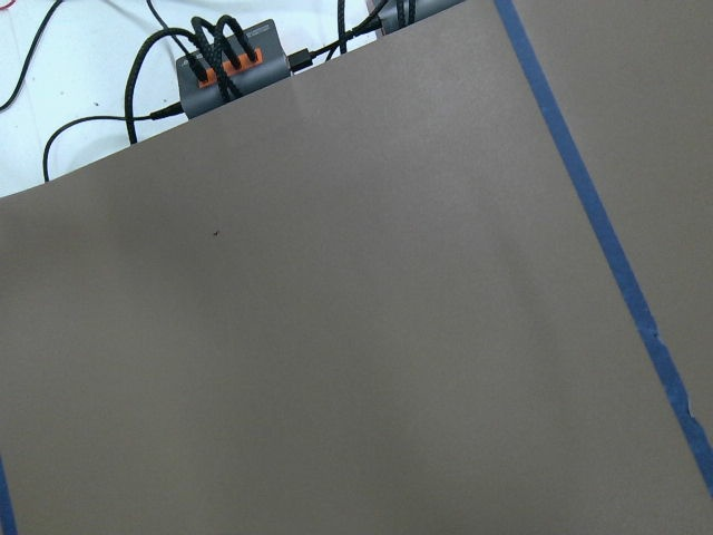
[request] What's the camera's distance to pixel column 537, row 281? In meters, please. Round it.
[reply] I'd say 0.29m.
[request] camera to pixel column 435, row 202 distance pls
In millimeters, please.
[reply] Close to 306mm.
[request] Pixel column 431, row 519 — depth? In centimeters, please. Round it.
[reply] The depth is 28cm.
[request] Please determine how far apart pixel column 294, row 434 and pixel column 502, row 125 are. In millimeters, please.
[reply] My estimate is 219mm.
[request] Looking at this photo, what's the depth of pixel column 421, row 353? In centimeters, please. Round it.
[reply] I'd estimate 30cm.
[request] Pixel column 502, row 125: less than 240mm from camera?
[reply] No.
